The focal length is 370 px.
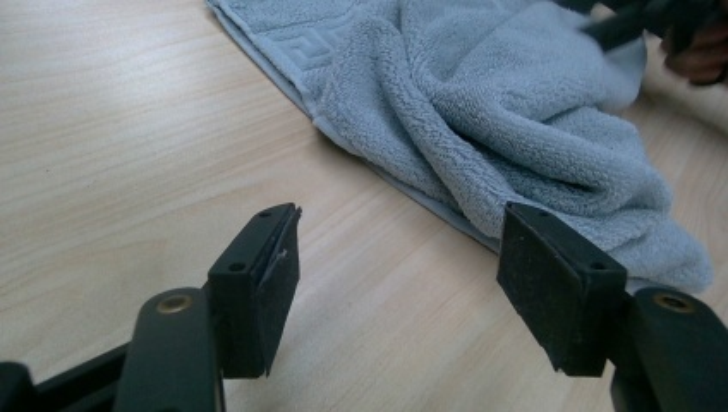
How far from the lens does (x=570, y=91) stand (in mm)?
180

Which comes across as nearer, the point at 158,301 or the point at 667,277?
the point at 158,301

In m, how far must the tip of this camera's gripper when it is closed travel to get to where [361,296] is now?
0.050

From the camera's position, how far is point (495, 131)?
16.4cm

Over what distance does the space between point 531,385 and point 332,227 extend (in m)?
0.103

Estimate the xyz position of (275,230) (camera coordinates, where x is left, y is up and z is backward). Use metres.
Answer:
(0.021, -0.006, -0.089)

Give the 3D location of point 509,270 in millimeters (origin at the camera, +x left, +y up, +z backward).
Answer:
(-38, -17, -97)

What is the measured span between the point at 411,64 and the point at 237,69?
0.100 meters

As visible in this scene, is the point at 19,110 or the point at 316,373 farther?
the point at 19,110

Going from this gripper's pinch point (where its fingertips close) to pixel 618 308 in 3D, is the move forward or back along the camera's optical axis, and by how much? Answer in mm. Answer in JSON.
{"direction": "back", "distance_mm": 45}

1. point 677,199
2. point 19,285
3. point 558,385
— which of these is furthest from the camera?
point 677,199

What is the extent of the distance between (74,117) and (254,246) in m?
0.148

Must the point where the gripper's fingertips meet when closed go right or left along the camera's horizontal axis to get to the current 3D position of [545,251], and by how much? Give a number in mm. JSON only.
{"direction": "right", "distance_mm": 30}

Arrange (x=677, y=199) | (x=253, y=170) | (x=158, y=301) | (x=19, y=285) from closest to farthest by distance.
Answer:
(x=158, y=301) → (x=19, y=285) → (x=253, y=170) → (x=677, y=199)

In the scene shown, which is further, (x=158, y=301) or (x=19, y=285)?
(x=19, y=285)

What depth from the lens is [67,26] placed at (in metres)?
0.200

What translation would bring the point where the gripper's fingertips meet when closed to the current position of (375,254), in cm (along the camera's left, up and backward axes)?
(0.5, -1.4, -5.2)

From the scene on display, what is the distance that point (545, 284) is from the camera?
0.080 m

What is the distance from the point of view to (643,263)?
177mm

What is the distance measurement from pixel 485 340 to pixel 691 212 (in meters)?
0.192

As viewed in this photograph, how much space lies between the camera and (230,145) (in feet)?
0.598

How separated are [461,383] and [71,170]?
0.582ft

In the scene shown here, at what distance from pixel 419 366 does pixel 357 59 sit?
15.1 cm

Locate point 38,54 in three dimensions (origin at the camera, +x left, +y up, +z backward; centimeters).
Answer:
(16.2, 7.6, -18.4)

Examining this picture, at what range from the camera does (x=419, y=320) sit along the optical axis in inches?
6.00

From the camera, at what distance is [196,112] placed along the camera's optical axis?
189 millimetres

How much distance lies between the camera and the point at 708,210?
247 millimetres
